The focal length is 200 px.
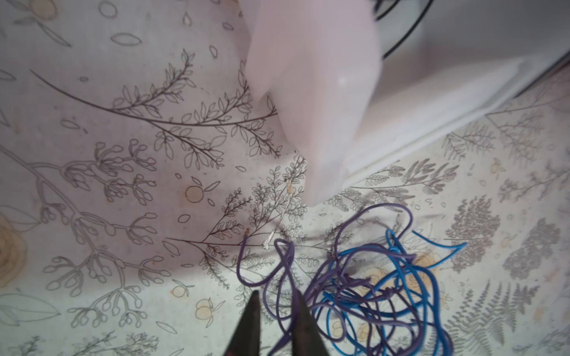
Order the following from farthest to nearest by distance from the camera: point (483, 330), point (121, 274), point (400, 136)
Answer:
point (483, 330), point (121, 274), point (400, 136)

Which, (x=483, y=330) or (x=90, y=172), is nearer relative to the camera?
(x=90, y=172)

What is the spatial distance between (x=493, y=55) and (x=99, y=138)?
0.188 meters

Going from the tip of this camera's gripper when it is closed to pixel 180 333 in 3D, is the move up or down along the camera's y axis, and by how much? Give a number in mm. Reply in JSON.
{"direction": "down", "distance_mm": 32}

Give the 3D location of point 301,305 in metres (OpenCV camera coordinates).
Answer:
(0.010, 0.045, 0.081)

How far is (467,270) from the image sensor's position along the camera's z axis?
17.4 cm

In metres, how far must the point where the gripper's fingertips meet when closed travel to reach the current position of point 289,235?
0.039

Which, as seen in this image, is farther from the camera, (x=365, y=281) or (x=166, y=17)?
(x=365, y=281)

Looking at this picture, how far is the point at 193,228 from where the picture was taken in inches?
4.34

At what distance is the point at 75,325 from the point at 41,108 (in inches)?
4.03

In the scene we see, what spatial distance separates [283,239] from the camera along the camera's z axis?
125 mm

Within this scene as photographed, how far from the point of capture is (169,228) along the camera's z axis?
10.7 centimetres

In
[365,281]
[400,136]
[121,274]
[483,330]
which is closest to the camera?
[400,136]

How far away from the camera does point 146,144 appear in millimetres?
97

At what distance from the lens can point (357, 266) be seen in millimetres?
144

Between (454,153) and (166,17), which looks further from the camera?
(454,153)

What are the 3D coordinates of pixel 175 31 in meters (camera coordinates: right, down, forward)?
(-0.046, -0.067, 0.091)

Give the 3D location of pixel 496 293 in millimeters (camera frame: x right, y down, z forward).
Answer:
(213, 96, 191)

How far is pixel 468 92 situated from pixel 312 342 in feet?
0.360

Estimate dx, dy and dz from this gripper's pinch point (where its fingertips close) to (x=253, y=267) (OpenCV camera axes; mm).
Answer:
(-14, -4, 29)

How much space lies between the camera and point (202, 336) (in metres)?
0.124

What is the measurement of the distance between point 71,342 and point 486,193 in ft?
0.969

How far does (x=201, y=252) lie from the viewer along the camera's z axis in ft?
0.373

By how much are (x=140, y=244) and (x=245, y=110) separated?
0.284 feet

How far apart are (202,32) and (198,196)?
0.075 meters

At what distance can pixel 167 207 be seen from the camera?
0.105m

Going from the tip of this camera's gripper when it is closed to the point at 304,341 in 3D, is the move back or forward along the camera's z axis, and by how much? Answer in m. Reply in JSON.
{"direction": "back", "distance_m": 0.030}
